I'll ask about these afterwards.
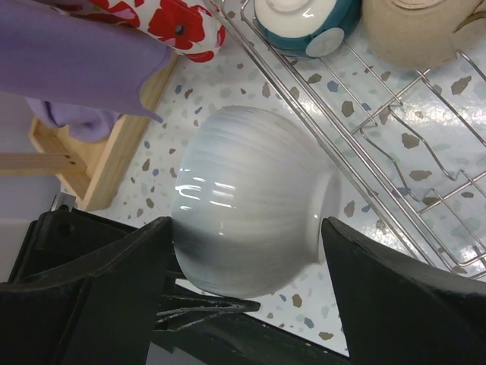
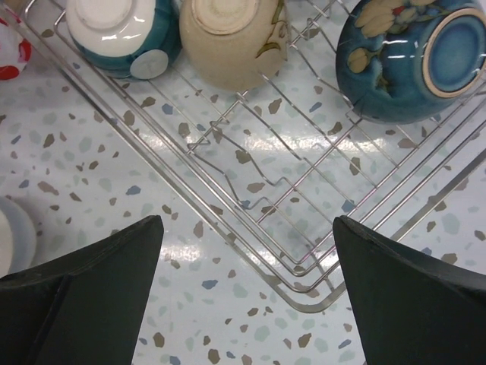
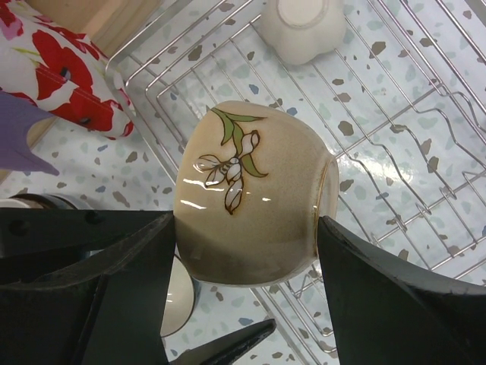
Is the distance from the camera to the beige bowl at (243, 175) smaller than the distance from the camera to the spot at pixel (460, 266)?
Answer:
yep
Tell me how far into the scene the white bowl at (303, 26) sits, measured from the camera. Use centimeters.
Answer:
around 31.1 cm
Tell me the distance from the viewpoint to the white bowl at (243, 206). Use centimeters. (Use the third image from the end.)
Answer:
around 13.3 cm
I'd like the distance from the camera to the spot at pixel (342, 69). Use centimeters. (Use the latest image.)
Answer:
around 36.9 cm
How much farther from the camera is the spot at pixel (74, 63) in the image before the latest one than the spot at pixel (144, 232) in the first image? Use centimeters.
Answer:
25.1 cm
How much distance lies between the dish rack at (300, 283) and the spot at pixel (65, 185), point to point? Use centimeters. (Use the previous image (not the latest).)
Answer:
around 31.4 cm
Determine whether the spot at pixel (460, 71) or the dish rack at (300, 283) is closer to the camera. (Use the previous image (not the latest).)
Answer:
the spot at pixel (460, 71)
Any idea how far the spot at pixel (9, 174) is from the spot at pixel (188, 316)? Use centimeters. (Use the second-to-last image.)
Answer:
around 29.4 cm
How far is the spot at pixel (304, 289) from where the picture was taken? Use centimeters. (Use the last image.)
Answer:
around 38.8 cm
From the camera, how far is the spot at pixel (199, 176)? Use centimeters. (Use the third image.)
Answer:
around 13.2 cm
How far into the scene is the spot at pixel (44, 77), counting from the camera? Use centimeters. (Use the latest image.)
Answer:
around 21.3 cm
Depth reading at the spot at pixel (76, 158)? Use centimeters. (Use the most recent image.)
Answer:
around 42.1 cm
